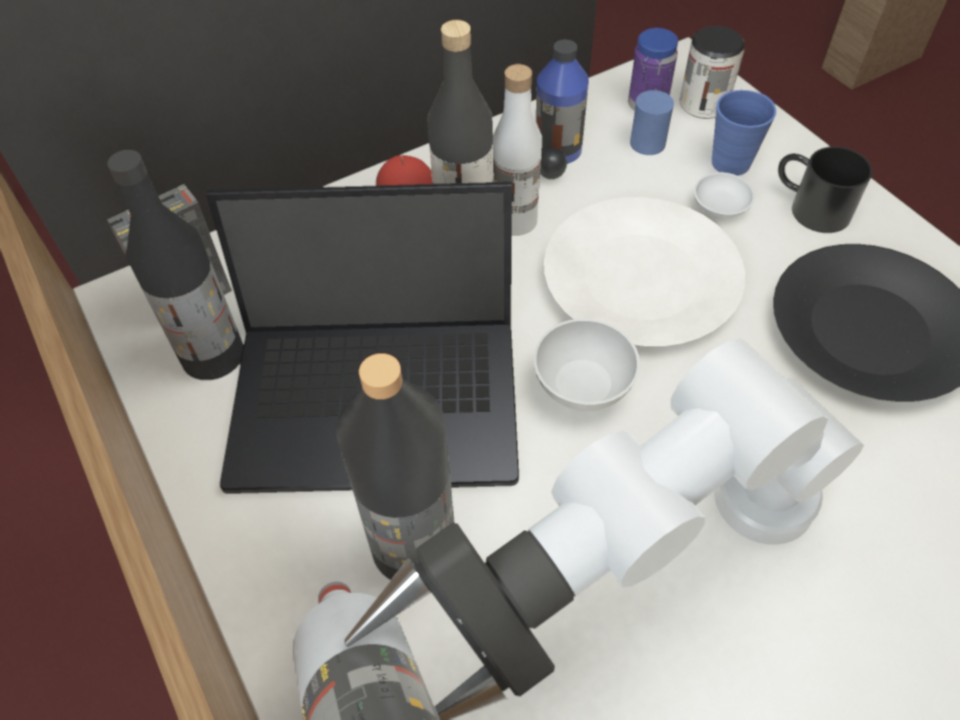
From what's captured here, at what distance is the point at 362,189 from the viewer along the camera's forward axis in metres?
0.902

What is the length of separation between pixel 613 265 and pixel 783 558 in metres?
0.418

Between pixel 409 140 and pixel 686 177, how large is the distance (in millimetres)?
585

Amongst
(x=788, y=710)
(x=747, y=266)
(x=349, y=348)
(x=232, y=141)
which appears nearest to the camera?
(x=788, y=710)

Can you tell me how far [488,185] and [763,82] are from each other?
198.4 centimetres

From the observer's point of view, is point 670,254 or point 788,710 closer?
point 788,710

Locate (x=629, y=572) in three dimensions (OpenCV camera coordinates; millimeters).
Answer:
(107, 152, 614)

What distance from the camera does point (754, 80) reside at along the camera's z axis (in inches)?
101.72

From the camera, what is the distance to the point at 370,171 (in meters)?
1.219

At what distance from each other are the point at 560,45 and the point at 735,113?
0.881ft

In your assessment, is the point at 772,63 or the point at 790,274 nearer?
the point at 790,274

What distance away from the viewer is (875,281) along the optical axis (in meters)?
1.074

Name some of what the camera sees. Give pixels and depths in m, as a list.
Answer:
- bowl (586,364): 1.010 m
- bottle (562,101): 1.131 m

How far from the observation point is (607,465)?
628mm

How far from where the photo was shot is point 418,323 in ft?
3.388

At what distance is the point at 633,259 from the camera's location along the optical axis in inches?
43.54

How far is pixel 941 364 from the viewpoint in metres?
0.993

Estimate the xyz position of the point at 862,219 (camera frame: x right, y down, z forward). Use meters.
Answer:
(0.509, -0.187, 1.146)
